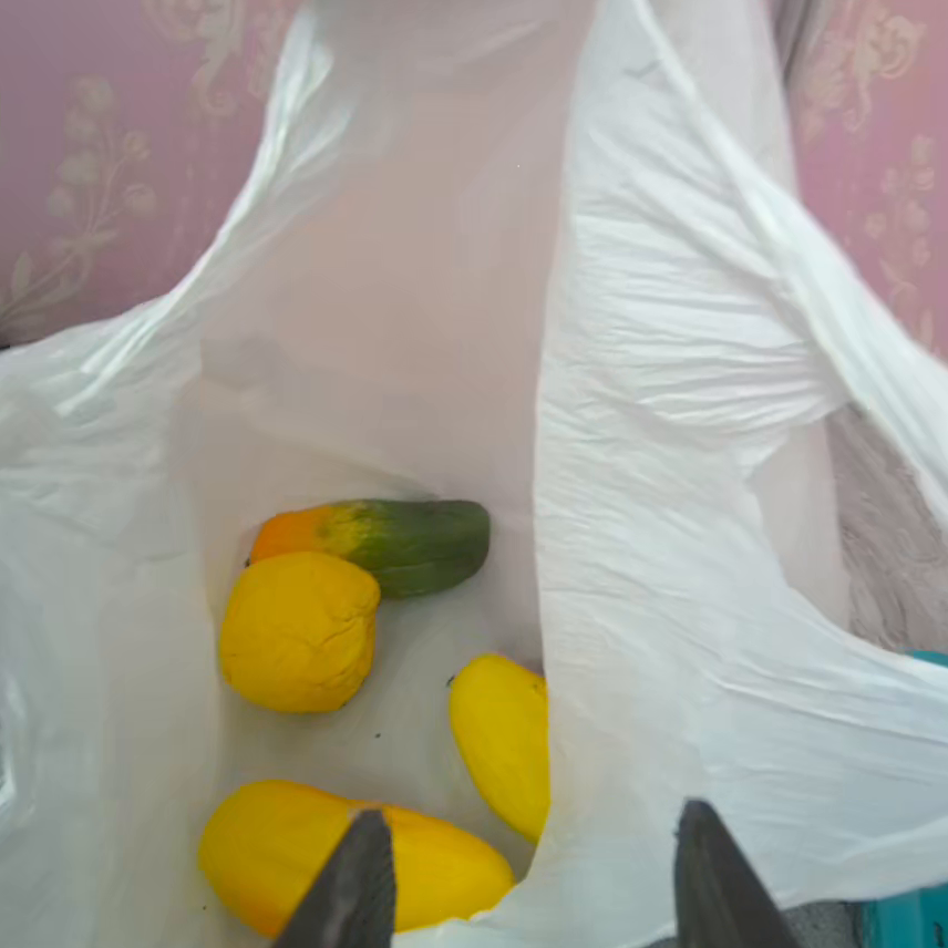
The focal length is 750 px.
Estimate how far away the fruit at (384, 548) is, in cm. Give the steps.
Real span: about 12.2 cm
Edge pixels: (254, 547), (487, 550)
Apparent span = sqrt((487 - 254)^2 + (550 - 547)^2) = 233 px
Distance from the camera = focal length * real span / apparent span = 750 * 12.2 / 233 = 39.3 cm
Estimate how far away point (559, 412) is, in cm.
20.4
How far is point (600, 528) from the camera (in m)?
0.211
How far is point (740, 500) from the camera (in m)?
0.184
